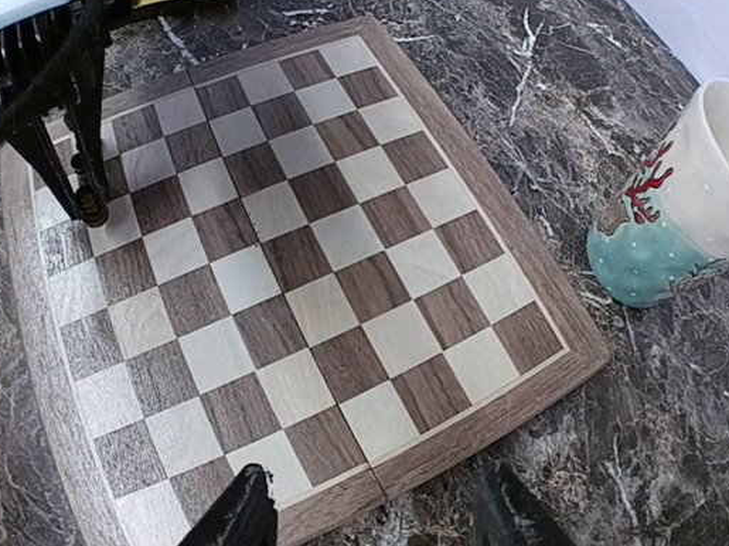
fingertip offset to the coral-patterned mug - Right 15.8 cm / up 3.1 cm / forward 11.1 cm
